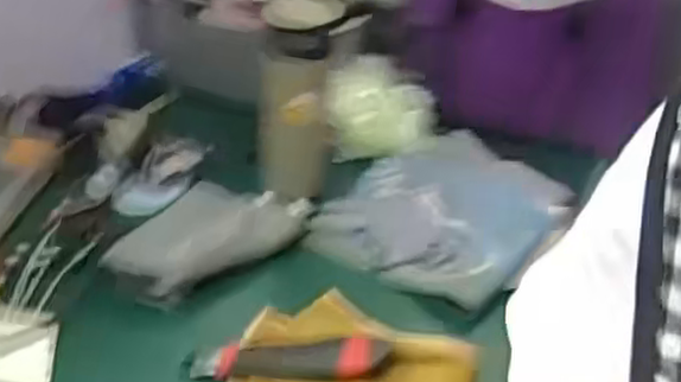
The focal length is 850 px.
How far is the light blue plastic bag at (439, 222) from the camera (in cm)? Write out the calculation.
Endpoints: (307, 244), (573, 196)
Real span ≈ 27.2 cm
Span in the image = √((573 − 307)² + (244 − 196)²) = 270 px
Distance = focal length × real span / span in the image = 850 × 27.2 / 270 = 85.6 cm
